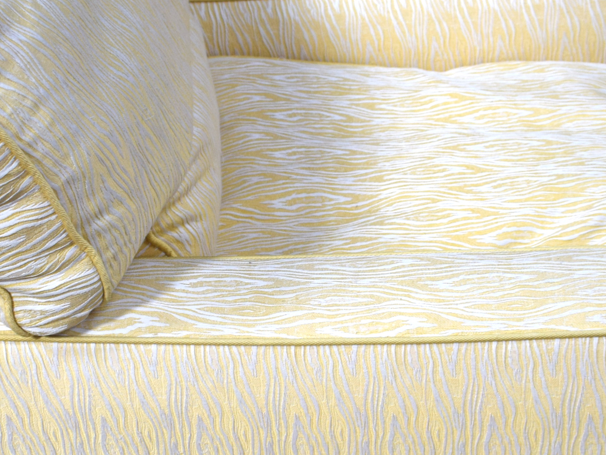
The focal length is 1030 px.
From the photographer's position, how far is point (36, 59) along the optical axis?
0.70m

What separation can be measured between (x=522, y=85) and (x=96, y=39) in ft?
2.05

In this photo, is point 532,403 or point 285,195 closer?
point 532,403

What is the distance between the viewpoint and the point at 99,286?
73 centimetres

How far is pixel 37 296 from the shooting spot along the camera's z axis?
0.72 metres

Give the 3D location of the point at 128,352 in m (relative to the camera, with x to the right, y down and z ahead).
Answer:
(-0.13, 0.09, 0.75)

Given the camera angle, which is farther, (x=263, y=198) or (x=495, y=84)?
(x=495, y=84)

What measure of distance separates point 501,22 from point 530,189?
12.8 inches

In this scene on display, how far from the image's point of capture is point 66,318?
732 mm

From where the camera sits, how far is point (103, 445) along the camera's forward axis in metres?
0.78

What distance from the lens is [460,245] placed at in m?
1.02

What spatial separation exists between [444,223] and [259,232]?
185mm

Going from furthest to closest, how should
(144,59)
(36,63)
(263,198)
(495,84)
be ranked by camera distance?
(495,84), (263,198), (144,59), (36,63)

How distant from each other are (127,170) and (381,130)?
1.61 ft

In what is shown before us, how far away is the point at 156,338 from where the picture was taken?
0.74 m

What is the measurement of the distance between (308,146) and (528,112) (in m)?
0.26

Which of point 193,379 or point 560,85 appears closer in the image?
point 193,379

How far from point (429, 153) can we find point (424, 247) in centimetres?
18

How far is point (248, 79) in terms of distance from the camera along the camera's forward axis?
50.2 inches

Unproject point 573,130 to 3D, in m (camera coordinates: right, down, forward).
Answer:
(0.30, -0.11, 1.18)

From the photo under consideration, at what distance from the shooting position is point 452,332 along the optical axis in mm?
735

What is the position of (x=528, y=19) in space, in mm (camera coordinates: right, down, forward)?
(279, -255, 1314)

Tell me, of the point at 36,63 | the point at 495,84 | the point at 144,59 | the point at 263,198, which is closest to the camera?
the point at 36,63
